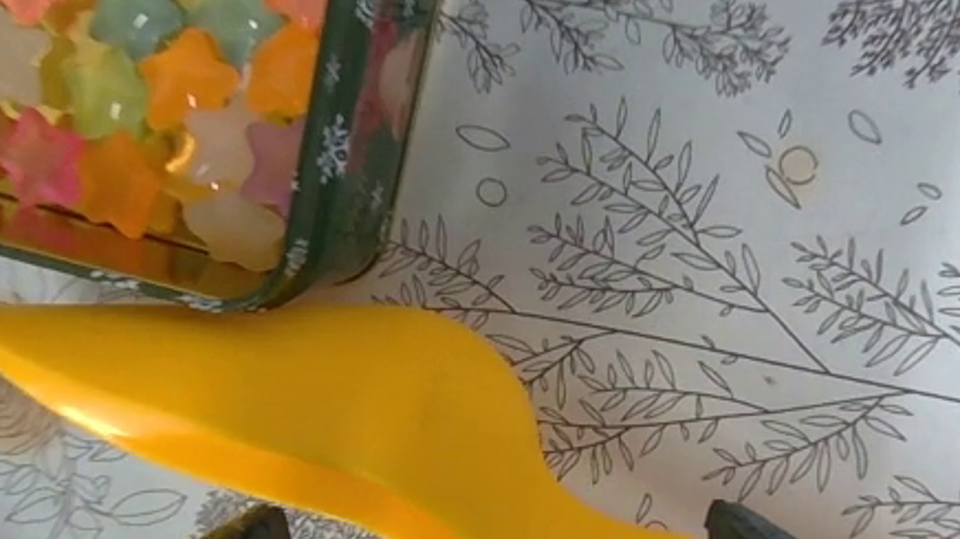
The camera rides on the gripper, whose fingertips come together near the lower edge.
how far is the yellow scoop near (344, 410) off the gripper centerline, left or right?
Left by 2.5 cm
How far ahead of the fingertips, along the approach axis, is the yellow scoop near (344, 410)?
2.0 cm
